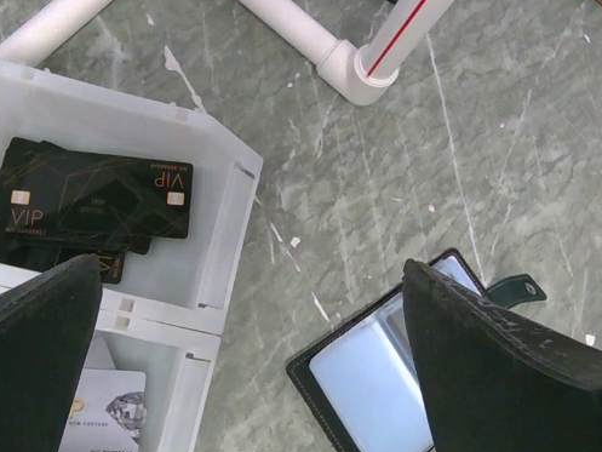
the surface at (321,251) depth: 0.384m
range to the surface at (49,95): 0.288m
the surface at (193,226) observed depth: 0.362m
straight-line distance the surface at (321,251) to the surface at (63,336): 0.273m
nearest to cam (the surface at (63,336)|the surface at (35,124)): The surface at (63,336)
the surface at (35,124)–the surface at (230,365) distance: 0.206m
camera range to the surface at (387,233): 0.398m
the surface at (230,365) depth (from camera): 0.356m
